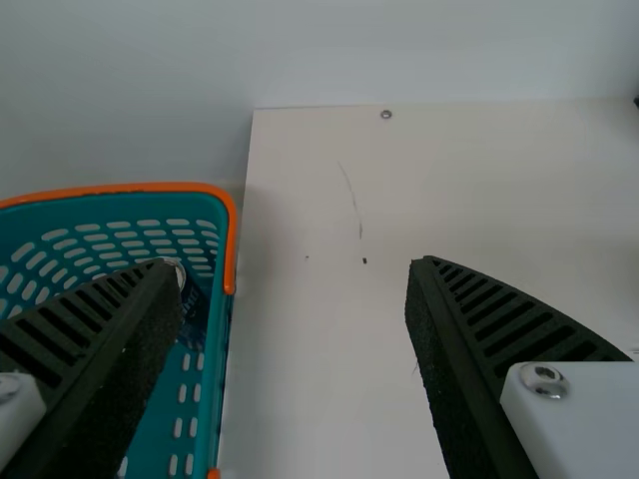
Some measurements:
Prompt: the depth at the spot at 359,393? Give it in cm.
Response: About 32.7 cm

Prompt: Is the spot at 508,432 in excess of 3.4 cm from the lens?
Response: Yes

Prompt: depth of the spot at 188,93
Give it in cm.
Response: About 47.6 cm

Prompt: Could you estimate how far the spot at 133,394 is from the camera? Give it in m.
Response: About 0.087 m

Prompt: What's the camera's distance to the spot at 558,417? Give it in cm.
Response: About 6.1 cm

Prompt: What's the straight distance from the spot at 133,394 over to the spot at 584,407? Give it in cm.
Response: About 8.9 cm

